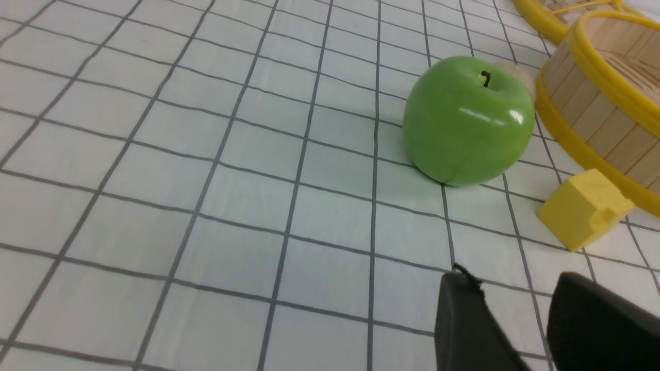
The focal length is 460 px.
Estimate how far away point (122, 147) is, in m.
0.26
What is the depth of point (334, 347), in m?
0.21
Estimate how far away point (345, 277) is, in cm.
24.0
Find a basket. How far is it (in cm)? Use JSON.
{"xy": [599, 76], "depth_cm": 34.0}
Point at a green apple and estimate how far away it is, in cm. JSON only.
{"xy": [468, 116], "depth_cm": 26.8}
